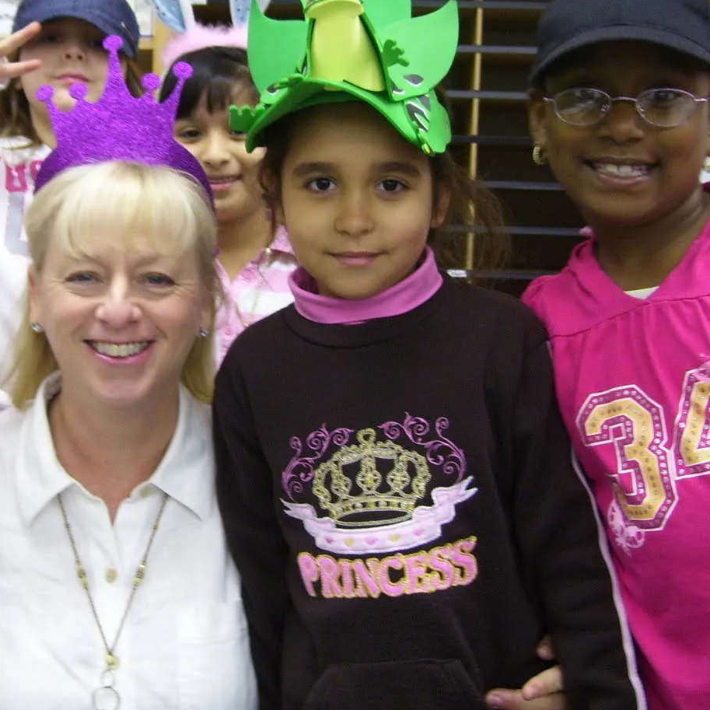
| the green foam frog hat @ (352, 58) distance to camera (feet) | 4.2 |
| Euclidean distance the black baseball cap @ (631, 17) to the purple felt crown @ (119, 126) (feet) | 1.4 |
| the purple felt crown depth value (feet) | 4.4 |
